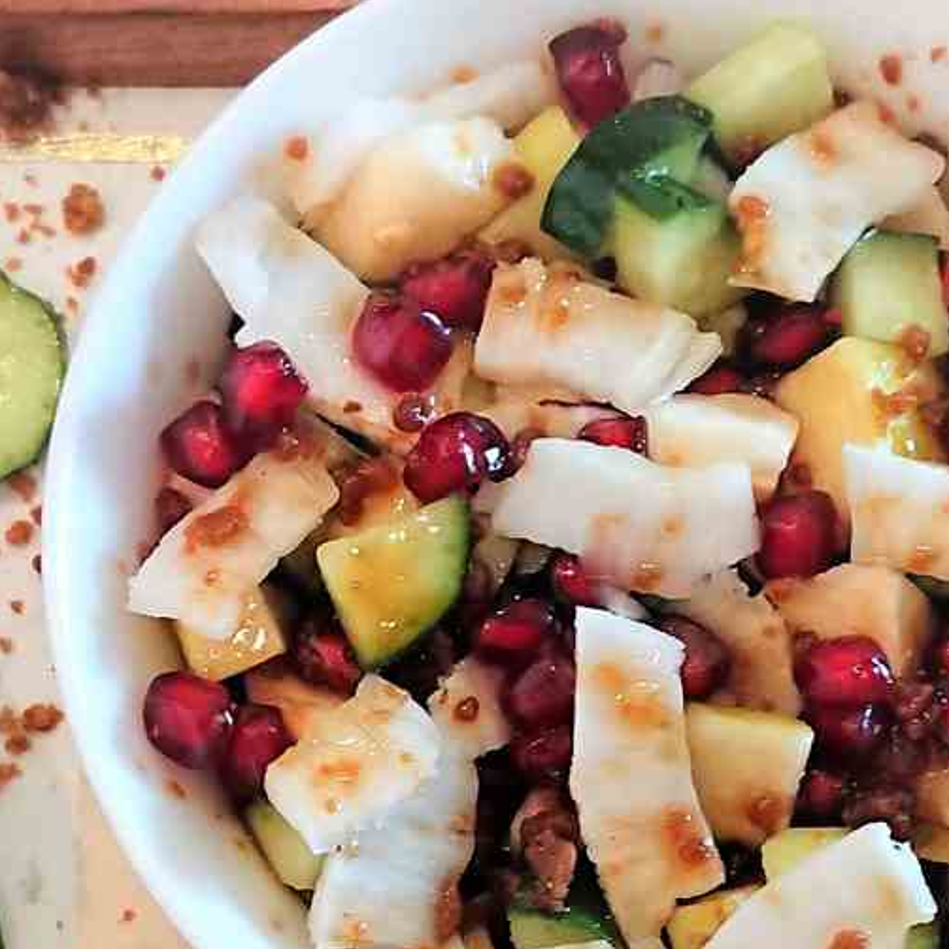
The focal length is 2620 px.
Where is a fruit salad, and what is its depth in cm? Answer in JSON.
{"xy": [672, 557], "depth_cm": 29.7}
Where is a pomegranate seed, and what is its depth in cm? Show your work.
Pixel: (453, 457)
Edge pixels: (404, 483), (500, 432)
Span in the image = √((500 - 404)² + (483 - 432)²) = 109 px
True span ≈ 1.2 cm
Depth = focal length · true span / span in the image = 2620 · 1.2 / 109 = 28.8 cm
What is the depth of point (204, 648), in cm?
30.0
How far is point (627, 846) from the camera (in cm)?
29.1
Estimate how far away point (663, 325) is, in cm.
30.3
